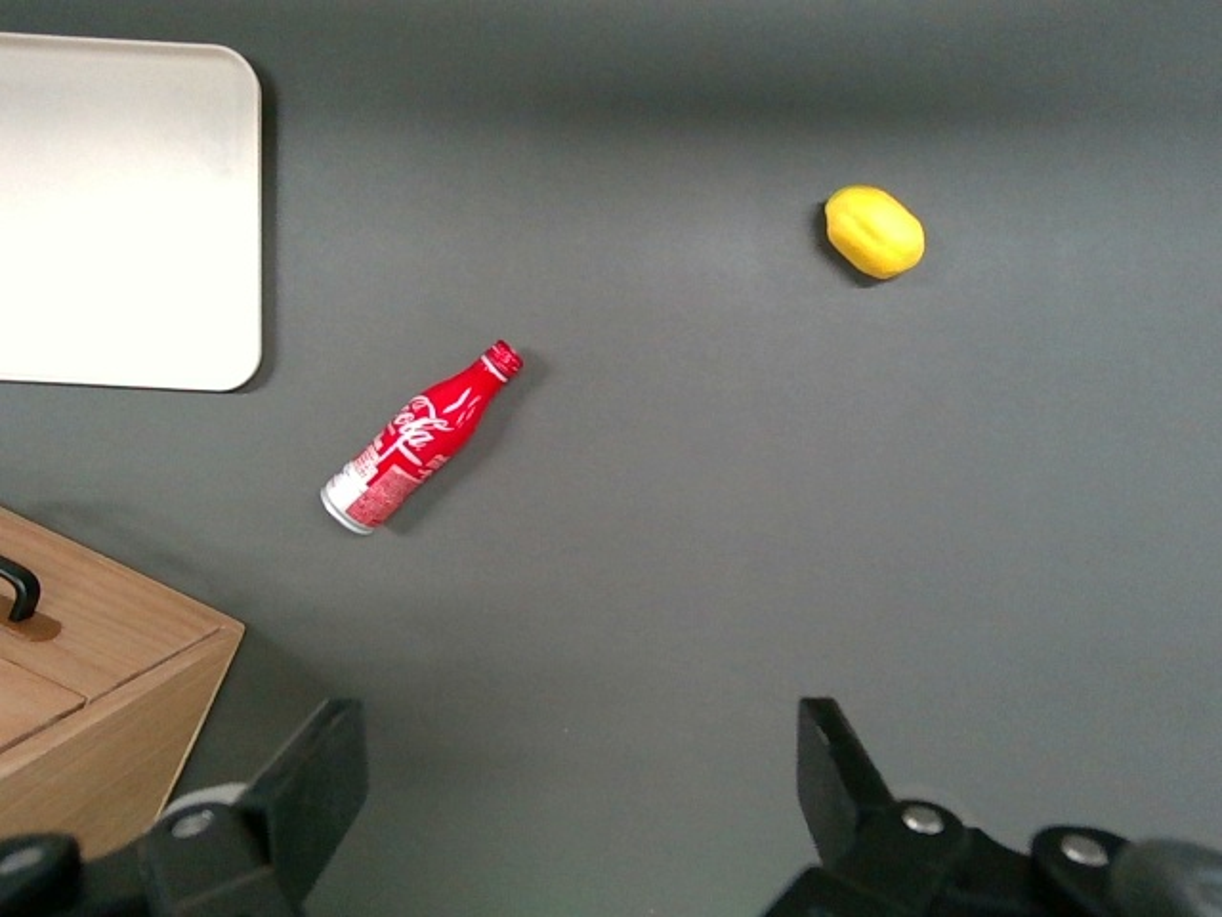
**Which arrow key, left or right, moves a cursor on this image from the bottle @ 434,425 toward the yellow lemon?**
right

**If the bottle @ 434,425 tows the yellow lemon behind it, which way is the pair heading in the image, left or right?**
left

